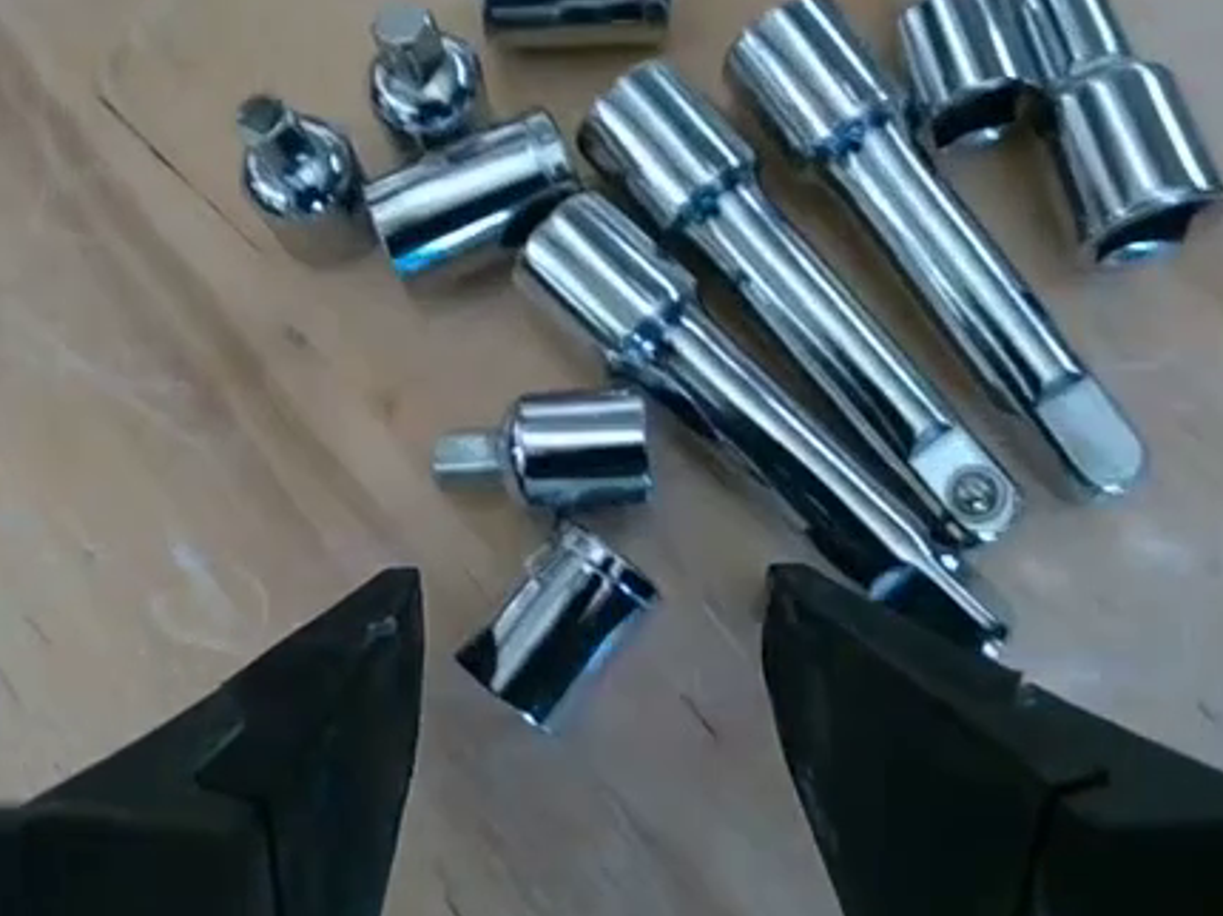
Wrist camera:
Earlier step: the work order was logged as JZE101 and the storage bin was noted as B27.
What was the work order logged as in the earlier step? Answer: The work order was logged as JZE101.
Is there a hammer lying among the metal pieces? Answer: No, there is no hammer among the metal pieces.
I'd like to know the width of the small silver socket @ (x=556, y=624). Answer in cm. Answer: ~1.3 cm.
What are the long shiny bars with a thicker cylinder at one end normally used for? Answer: They are normally used as extensions that help a ratchet or wrench turn fasteners that are hard to reach.
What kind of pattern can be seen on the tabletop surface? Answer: The tabletop has a wood-grain pattern with darker streaks and a few marks.
